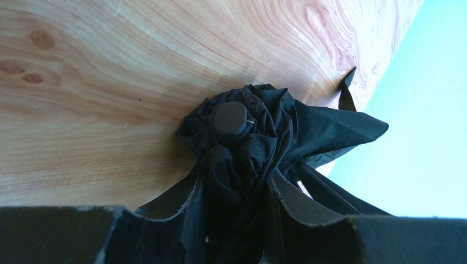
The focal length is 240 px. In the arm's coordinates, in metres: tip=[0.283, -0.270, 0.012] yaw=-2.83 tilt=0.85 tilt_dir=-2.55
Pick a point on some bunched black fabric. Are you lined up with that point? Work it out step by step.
Bunched black fabric: at (248, 148)
Spot straight below the gripper: (215, 148)
Error right in the image ≈ -0.015 m (measured in the arm's xy plane; from this camera angle, the point appears right of the landing spot)
Error up in the image ≈ 0.034 m
Image right, in the arm's axes = (cos(yaw), sin(yaw)) = (cos(-2.83), sin(-2.83)) = (-0.952, -0.307)
Image up, in the arm's axes = (-sin(yaw), cos(yaw)) = (0.307, -0.952)
Move = error right * image right + error up * image up = -0.015 * (-0.952, -0.307) + 0.034 * (0.307, -0.952) = (0.025, -0.028) m
Target = tip + move = (0.283, -0.270) + (0.025, -0.028) = (0.308, -0.298) m
Distance to move = sqrt(0.025^2 + (-0.028)^2) = 0.038 m
Lined up (within 0.02 m)? 0.038 >= 0.02, so no
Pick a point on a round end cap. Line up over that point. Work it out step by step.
Round end cap: at (230, 118)
Spot straight below the gripper: (215, 148)
Error right in the image ≈ -0.012 m (measured in the arm's xy plane; from this camera angle, the point appears right of the landing spot)
Error up in the image ≈ 0.043 m
Image right, in the arm's axes = (cos(yaw), sin(yaw)) = (cos(-2.83), sin(-2.83)) = (-0.952, -0.307)
Image up, in the arm's axes = (-sin(yaw), cos(yaw)) = (0.307, -0.952)
Move = error right * image right + error up * image up = -0.012 * (-0.952, -0.307) + 0.043 * (0.307, -0.952) = (0.025, -0.037) m
Target = tip + move = (0.283, -0.270) + (0.025, -0.037) = (0.308, -0.307) m
Distance to move = sqrt(0.025^2 + (-0.037)^2) = 0.045 m
Lined up before the move (within 0.02 m)? 0.045 >= 0.02, so no
